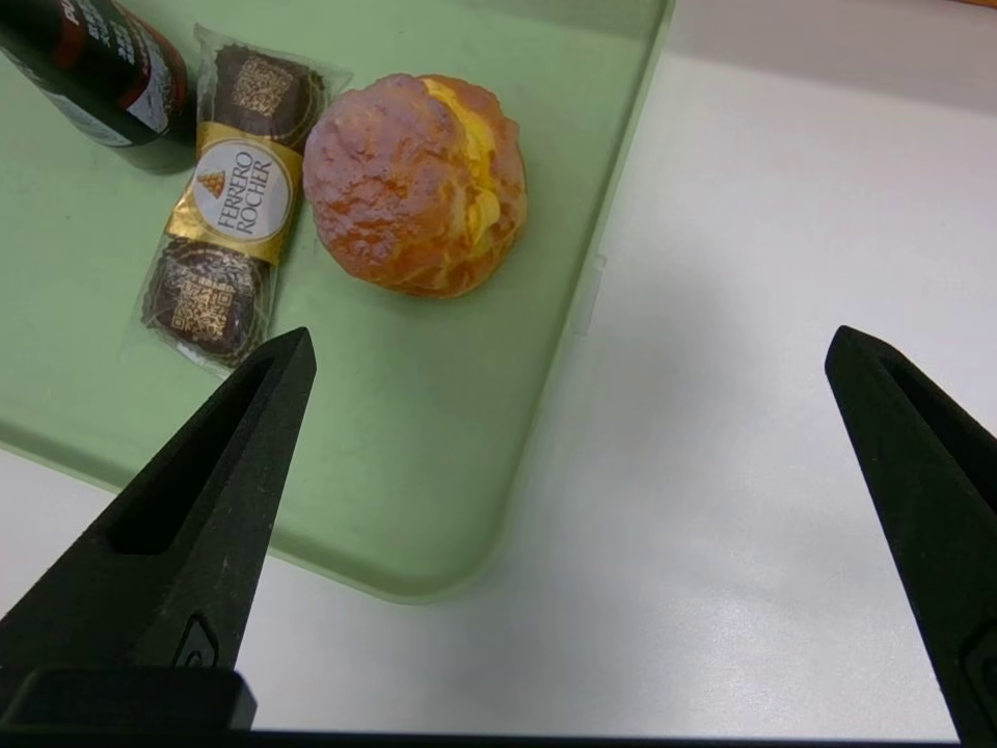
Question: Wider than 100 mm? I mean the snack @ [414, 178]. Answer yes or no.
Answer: no

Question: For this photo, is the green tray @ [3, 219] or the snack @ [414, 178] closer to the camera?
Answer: the snack

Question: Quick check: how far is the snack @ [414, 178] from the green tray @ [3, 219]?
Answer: About 8.3 in apart.

